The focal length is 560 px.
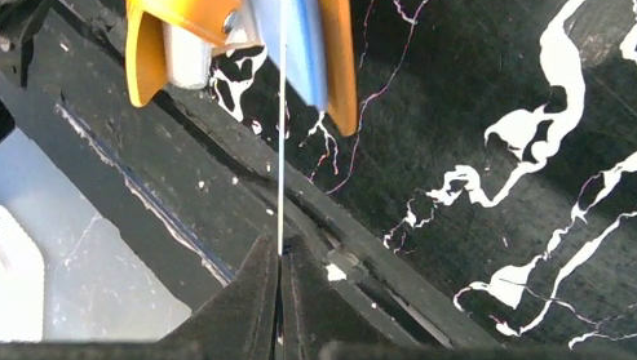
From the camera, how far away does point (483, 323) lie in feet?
0.763

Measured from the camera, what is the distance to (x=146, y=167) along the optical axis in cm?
35.5

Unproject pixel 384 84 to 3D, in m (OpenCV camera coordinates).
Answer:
(0.026, -0.038, 0.226)

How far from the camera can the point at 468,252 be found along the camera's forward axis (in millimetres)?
227

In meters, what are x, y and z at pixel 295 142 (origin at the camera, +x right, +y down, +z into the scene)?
(-0.012, -0.018, 0.265)

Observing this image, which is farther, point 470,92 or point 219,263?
point 219,263

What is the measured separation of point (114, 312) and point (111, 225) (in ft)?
0.289

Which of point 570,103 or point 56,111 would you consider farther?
point 56,111

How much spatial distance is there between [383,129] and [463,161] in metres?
0.036

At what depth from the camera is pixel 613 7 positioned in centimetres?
16.9

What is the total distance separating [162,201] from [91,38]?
0.386 feet

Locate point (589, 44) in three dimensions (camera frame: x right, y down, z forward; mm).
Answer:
(83, -42, 176)

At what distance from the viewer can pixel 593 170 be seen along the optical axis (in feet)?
0.616

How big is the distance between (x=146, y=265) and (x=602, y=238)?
0.293 metres

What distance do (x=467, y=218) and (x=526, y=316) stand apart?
0.044m

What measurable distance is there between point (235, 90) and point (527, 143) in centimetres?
14.4

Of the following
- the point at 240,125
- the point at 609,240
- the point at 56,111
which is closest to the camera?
the point at 609,240

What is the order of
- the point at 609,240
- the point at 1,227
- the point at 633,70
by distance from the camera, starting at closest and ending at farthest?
the point at 633,70
the point at 609,240
the point at 1,227

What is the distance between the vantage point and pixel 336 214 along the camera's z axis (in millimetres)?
268

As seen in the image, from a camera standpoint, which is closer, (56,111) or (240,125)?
(240,125)

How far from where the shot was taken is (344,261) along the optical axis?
279 mm

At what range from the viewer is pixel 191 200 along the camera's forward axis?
1.103 ft

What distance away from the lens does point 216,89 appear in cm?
28.7
